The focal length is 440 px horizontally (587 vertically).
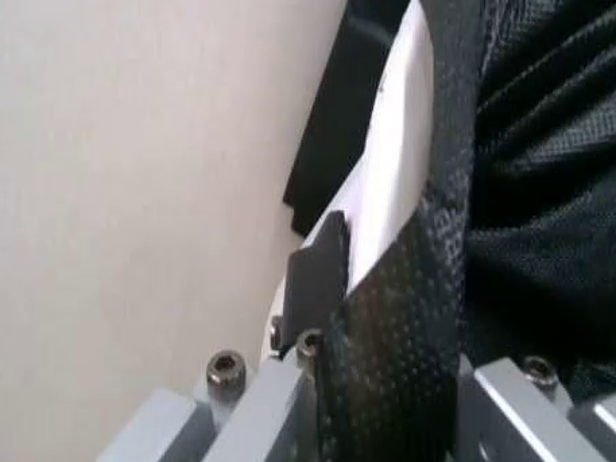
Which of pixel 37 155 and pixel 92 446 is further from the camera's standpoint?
pixel 92 446

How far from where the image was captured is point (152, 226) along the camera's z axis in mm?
386

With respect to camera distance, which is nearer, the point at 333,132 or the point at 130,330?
the point at 333,132

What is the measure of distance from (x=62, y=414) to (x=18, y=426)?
1.82 inches

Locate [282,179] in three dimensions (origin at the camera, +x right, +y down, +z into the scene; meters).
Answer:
(-0.022, -0.033, 0.385)

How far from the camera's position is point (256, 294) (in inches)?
16.85

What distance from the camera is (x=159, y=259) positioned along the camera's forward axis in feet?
1.31

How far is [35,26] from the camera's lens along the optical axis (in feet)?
1.03

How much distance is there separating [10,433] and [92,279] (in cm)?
17.6

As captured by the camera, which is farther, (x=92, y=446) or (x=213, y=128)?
(x=92, y=446)

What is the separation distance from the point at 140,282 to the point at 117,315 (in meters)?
0.04

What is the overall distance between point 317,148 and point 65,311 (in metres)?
0.26

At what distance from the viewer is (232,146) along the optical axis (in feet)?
1.20

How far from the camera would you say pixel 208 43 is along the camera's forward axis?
1.093 feet

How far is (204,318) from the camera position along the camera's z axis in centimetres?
43.0

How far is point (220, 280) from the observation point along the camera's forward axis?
41.6 cm

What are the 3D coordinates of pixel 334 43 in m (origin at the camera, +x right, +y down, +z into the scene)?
(0.021, -0.106, 0.332)

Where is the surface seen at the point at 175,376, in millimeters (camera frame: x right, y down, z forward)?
(-137, 114, 452)

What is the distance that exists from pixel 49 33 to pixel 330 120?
211 millimetres

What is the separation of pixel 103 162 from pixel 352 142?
0.668ft

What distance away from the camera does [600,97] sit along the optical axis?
0.13 meters
